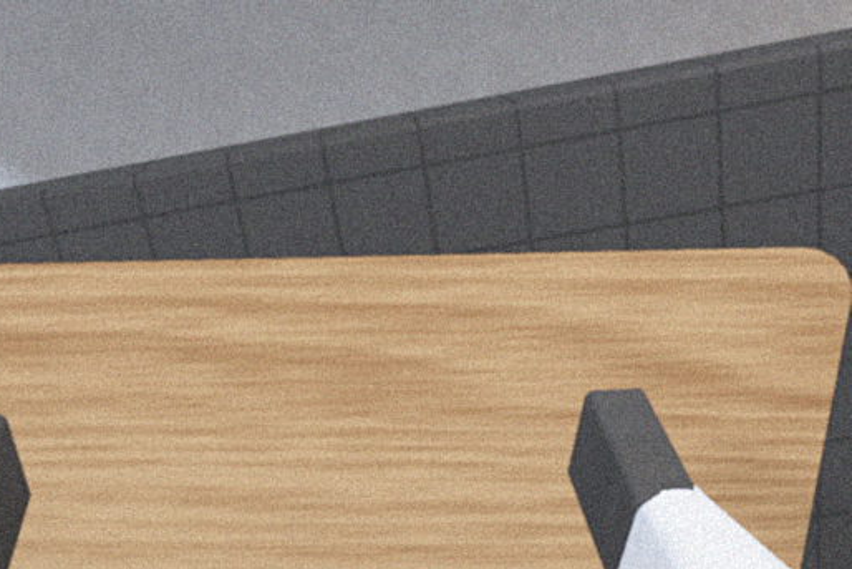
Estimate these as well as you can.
[INFO] point 199,299 lateral offset from the jaws: Left 2.9 centimeters.
[INFO] depth reading for point 506,447: 27.6 centimeters.
[INFO] point 506,447 lateral position vs fingertips: Right 6.9 centimeters.
[INFO] point 199,299 ahead of fingertips along the gripper's pointing direction: 11.4 centimeters.
